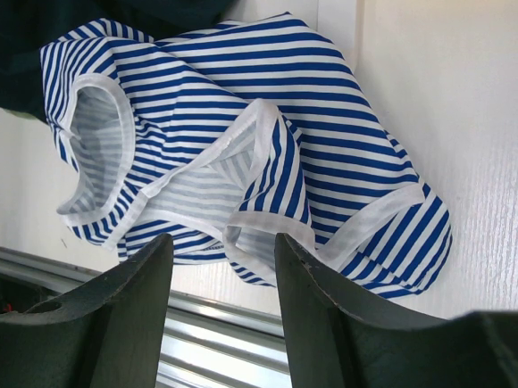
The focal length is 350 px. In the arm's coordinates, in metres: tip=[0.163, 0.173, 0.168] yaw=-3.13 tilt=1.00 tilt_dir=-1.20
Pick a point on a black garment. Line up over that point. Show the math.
Black garment: pixel (3, 17)
Where the gripper would land: (272, 230)
Offset right in the image ~ -0.297 m
Offset up in the image ~ 0.205 m
Image right, in the arm's axes = (cos(yaw), sin(yaw)) = (cos(-3.13), sin(-3.13)) = (-1.000, -0.012)
Image up, in the arm's axes = (-sin(yaw), cos(yaw)) = (0.012, -1.000)
Move = offset right * image right + offset up * image up = -0.297 * (-1.000, -0.012) + 0.205 * (0.012, -1.000) = (0.299, -0.201) m
Goal = tip + move = (0.163, 0.173) + (0.299, -0.201) = (0.462, -0.028) m
Distance to move = sqrt(0.299**2 + (-0.201)**2) = 0.360 m
Lined up before the move (within 0.02 m)? 0.360 >= 0.02, so no
